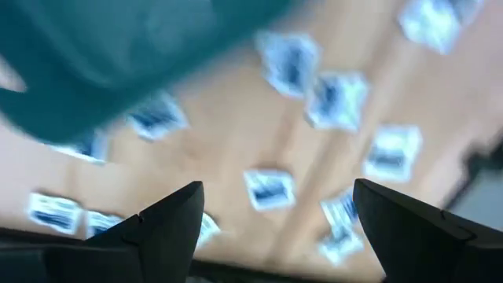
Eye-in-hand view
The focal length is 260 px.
Prompt: Gripper vs the thin white packet at (55, 211) in the camera picture: move up or move down to point straight at it?
Response: Down.

Prompt: What advance is still needed to bring the fingertips level with the thin white packet at (55, 211)? Report lengths in cm.
Response: 13.6 cm.

Prompt: What's the horizontal offset of the thin white packet at (55, 211) from the tool tip in this view? Report lengths in cm.
Response: Left: 22.7 cm.

